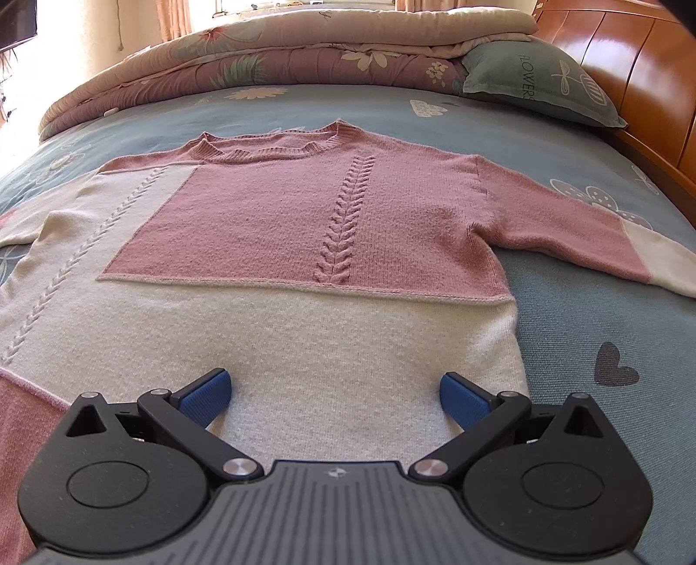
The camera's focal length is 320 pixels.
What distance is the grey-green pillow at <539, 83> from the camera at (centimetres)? 49.6
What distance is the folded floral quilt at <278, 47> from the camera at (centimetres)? 66.6
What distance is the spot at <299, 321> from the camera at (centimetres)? 16.7
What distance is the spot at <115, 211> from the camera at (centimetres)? 26.7
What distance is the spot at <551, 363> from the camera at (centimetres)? 14.8
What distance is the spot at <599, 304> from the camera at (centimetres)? 17.5
